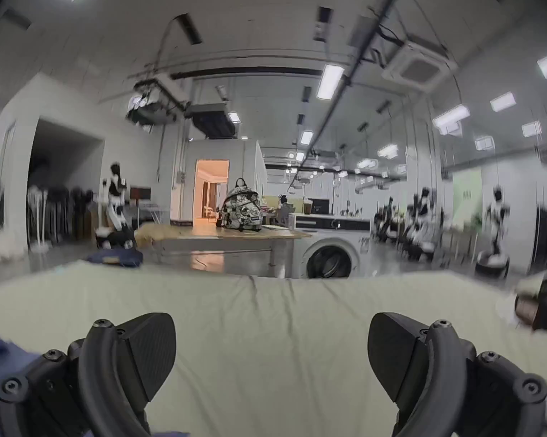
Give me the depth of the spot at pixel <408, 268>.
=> around 3.256 m
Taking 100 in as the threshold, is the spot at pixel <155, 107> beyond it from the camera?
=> yep
